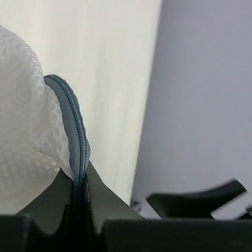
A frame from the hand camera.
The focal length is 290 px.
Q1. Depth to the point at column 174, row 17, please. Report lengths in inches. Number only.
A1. 30.2

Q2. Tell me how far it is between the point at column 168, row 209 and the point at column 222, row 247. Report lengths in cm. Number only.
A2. 31.5

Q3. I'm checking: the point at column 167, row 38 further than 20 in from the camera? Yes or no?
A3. Yes.

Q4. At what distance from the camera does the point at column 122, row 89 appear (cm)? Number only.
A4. 53.1

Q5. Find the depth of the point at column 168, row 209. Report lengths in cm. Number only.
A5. 33.6

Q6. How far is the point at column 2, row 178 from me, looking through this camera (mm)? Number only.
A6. 143

